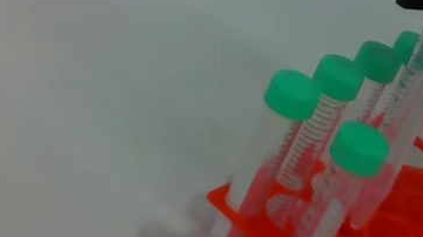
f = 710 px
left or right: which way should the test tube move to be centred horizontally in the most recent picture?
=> Left.
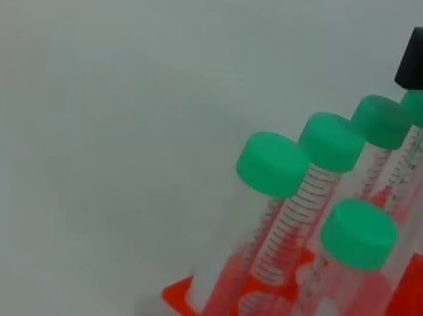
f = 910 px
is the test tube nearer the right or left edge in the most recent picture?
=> Right.
